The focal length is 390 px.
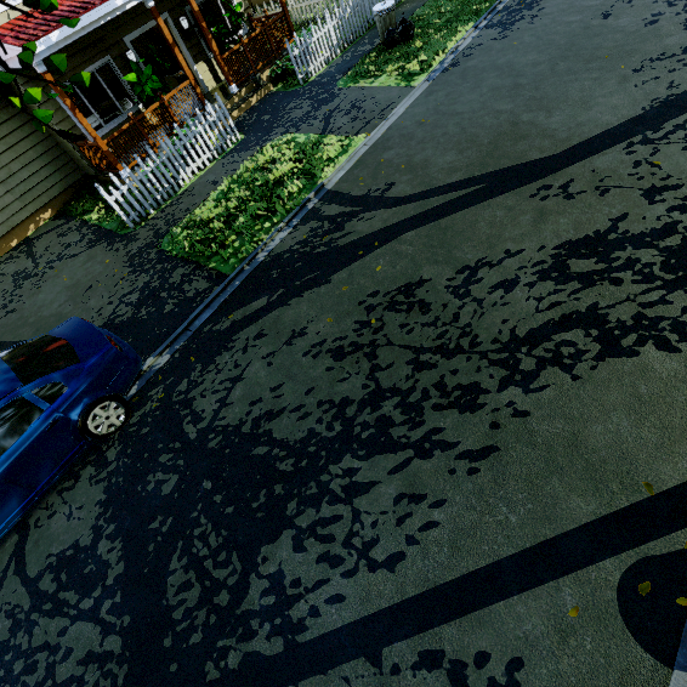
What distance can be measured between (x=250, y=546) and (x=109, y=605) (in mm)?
1676

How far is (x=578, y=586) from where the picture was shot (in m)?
3.04

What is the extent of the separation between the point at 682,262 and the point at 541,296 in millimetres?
1495

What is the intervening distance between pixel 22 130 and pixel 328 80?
28.5 ft

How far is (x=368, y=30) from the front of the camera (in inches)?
522

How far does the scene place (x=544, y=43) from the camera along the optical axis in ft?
28.8

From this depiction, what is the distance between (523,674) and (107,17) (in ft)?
45.1

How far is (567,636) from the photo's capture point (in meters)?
2.89

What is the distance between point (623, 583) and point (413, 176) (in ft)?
21.5

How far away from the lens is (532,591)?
10.2ft

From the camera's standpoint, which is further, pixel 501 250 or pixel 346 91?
pixel 346 91

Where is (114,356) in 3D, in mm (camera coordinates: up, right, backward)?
(-178, -3151, -5303)

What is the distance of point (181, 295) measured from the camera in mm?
7219

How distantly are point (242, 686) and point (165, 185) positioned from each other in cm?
1014

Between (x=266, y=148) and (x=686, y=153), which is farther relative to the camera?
(x=266, y=148)

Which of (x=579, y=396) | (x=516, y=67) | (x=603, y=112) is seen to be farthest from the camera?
(x=516, y=67)

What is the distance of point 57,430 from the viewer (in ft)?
16.3

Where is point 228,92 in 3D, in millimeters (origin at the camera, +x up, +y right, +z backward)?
(7995, -3669, -12355)

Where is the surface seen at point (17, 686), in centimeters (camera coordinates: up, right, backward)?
(-348, -331, -389)

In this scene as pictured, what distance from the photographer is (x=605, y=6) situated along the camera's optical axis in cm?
891

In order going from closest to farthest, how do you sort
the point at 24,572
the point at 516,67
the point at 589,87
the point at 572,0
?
1. the point at 24,572
2. the point at 589,87
3. the point at 516,67
4. the point at 572,0

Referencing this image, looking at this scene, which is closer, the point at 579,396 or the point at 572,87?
the point at 579,396

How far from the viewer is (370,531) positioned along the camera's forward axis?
147 inches
